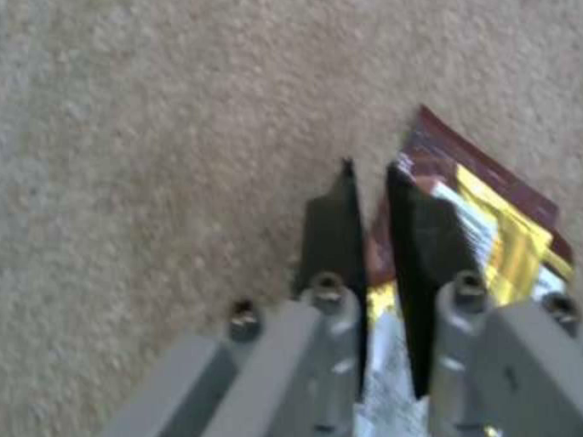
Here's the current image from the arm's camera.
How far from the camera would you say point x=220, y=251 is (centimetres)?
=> 14.7 centimetres
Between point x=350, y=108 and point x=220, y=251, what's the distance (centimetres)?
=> 6.1 centimetres
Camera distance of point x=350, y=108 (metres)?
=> 0.153 metres
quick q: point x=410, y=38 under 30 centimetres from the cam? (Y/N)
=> Y
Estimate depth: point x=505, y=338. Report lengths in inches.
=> 2.9 inches
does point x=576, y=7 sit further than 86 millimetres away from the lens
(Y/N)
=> Y
